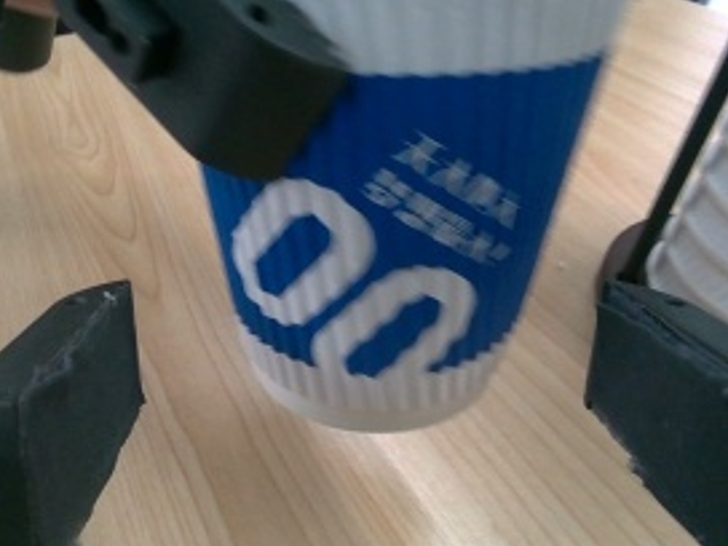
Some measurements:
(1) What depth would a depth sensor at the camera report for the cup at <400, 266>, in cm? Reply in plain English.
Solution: It's about 8.0 centimetres away.
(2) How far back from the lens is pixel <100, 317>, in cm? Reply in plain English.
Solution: Around 7.9 centimetres.
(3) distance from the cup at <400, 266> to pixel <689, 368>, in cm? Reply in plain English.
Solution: ~3.9 centimetres
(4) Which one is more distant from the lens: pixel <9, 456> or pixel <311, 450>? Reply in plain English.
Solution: Pixel <311, 450>, by depth.
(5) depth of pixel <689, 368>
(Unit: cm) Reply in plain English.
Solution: Maybe 7.8 centimetres.
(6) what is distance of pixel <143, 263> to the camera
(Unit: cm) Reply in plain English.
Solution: Its depth is about 23.5 centimetres.
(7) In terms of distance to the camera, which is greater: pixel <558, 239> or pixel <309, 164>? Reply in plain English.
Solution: Probably pixel <558, 239>.
